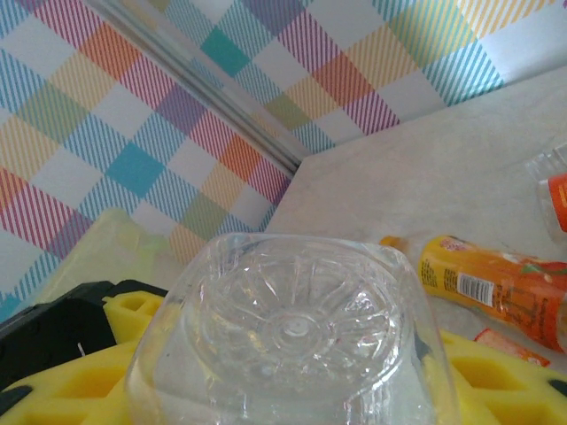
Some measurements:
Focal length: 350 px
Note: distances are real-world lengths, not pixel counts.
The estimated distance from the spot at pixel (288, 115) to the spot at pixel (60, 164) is 460 mm.
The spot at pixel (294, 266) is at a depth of 78 mm.
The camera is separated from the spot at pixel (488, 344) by 242 mm.
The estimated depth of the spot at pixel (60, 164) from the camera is 640 mm.
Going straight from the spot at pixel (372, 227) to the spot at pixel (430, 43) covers 271 mm.
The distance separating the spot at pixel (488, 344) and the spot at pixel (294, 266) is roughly 232 mm.
